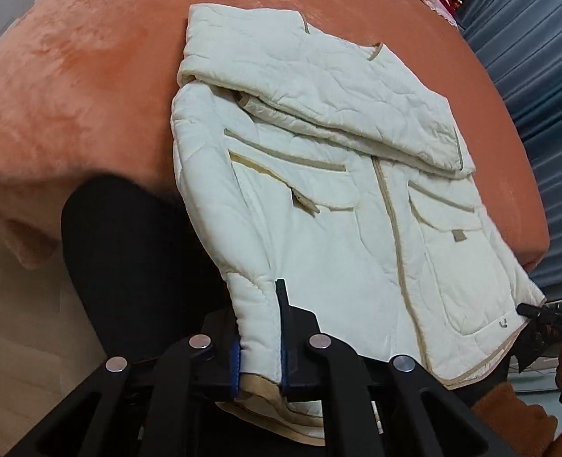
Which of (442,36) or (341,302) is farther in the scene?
(442,36)

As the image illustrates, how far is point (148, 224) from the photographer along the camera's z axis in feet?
0.650

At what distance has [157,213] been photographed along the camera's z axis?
20.5cm

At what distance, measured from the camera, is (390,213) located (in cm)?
21.8

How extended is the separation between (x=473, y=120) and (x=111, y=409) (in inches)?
34.97

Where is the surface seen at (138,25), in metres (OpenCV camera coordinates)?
(-0.203, -0.298, 0.280)

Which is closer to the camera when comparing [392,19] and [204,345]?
[204,345]

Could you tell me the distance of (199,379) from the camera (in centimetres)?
6.4

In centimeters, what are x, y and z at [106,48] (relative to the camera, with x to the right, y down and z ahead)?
(-22.6, -23.7, 25.0)

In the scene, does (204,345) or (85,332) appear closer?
(204,345)

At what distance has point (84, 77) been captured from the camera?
228 mm

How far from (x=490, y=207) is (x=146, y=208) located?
0.653 metres

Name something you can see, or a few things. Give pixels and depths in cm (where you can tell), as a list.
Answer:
- orange bed [81, 75]: 22.7 cm
- cream quilted jacket [331, 204]

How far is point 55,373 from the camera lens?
1.645 ft

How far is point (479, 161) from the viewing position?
1.735ft

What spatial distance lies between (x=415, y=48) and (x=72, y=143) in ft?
2.773

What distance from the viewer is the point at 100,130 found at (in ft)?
0.731

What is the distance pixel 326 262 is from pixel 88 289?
0.175 meters
